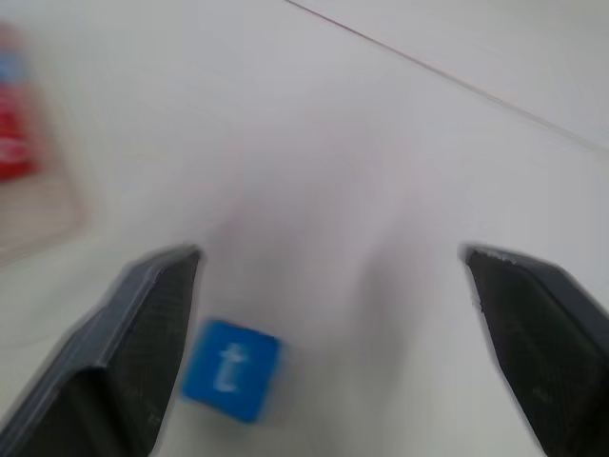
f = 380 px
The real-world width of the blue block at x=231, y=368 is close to 1.1 inches.
